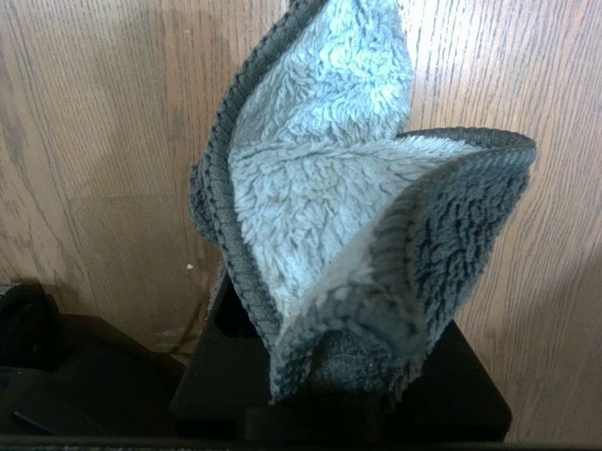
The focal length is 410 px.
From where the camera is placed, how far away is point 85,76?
42.6cm

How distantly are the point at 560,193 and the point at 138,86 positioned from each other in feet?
1.63

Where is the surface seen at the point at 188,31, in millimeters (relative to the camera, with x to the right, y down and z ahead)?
(-117, -202, 415)

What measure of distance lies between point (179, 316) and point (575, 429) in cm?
62.6

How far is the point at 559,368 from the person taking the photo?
58.9cm

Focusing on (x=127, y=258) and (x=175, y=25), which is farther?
(x=127, y=258)

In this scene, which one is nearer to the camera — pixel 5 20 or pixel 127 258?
pixel 5 20

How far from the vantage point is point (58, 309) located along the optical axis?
1.772 ft

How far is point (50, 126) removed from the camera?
444 mm

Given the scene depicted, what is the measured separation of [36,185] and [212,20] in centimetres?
28.4

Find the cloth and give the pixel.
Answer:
(332,207)

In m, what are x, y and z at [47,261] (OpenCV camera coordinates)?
(-0.331, 0.047, 0.511)

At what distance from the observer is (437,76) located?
1.409 feet

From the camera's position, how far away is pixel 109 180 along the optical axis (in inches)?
18.61

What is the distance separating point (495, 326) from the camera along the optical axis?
0.56 meters

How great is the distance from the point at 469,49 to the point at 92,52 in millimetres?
391

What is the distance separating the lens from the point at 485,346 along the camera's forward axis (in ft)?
1.90
